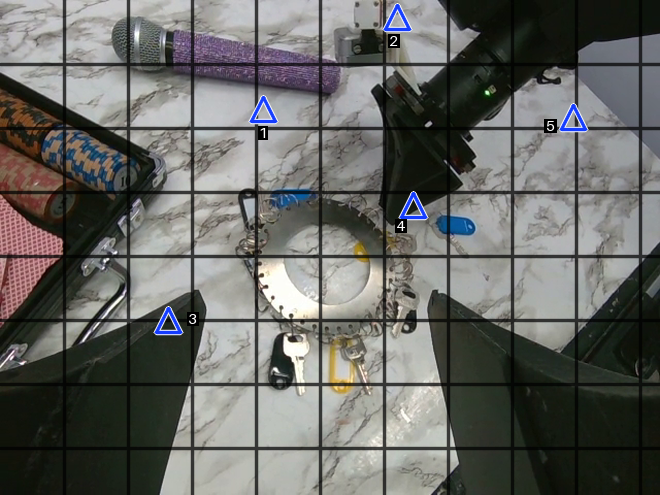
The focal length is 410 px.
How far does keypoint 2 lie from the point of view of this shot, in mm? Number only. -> 589
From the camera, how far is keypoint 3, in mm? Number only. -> 118
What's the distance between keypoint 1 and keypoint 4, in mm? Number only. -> 205
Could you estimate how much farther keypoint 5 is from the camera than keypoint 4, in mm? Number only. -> 211
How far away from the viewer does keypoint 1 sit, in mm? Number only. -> 455
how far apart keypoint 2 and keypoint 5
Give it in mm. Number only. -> 303
